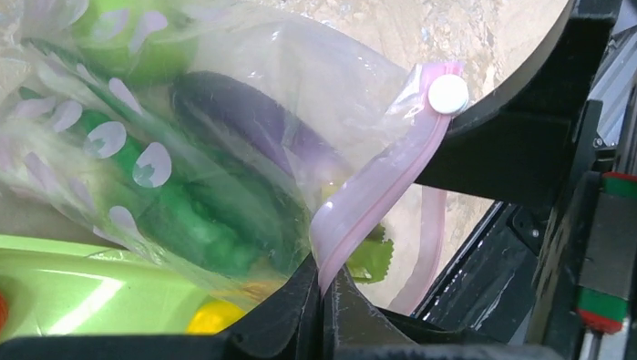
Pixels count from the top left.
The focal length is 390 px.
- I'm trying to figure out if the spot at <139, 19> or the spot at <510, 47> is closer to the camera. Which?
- That's the spot at <139, 19>.
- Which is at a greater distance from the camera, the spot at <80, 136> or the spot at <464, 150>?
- The spot at <80, 136> is further.
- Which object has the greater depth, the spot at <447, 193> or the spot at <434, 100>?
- My answer is the spot at <447, 193>.
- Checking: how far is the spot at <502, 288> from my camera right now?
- I'd say 45.6 cm.
